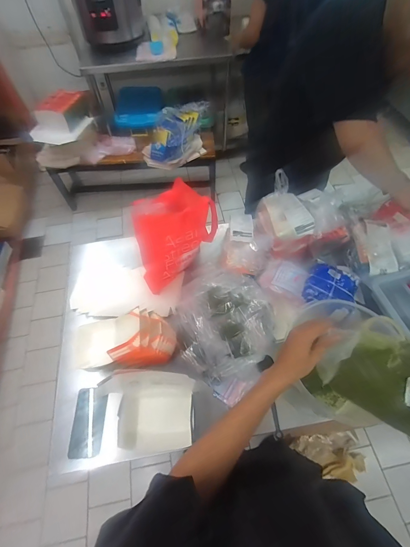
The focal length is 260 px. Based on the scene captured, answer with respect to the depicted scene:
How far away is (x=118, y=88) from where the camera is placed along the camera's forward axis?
7.456 ft

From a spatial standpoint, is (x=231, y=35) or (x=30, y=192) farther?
(x=30, y=192)

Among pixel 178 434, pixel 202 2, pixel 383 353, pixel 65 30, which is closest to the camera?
pixel 383 353

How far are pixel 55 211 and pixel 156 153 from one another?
101.9 cm

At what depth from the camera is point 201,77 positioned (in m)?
1.990

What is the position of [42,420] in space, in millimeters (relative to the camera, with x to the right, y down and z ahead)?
(-962, 867, 1554)

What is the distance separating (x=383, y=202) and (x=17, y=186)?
2340 mm

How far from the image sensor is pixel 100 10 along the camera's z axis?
1.562m

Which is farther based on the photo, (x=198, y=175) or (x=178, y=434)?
(x=198, y=175)

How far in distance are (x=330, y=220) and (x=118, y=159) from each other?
1.558 metres

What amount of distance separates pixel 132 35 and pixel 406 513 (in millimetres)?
3110

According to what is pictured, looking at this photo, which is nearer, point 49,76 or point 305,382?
point 305,382

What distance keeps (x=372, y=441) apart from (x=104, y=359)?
4.788ft

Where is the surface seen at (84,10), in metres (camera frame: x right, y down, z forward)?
(-0.710, -1.552, 1.555)

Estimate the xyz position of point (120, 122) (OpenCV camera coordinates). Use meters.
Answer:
(-0.670, -1.199, 2.091)

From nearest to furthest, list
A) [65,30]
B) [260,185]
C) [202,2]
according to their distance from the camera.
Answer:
[260,185] < [202,2] < [65,30]

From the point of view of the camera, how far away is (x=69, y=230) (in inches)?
82.45

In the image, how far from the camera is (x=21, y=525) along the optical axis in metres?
1.341

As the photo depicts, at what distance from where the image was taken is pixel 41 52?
80.22 inches

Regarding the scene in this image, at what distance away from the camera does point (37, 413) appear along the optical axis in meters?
1.556

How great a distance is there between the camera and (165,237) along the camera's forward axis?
710mm

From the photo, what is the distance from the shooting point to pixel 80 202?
2.289 m

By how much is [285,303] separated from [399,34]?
76.0 cm
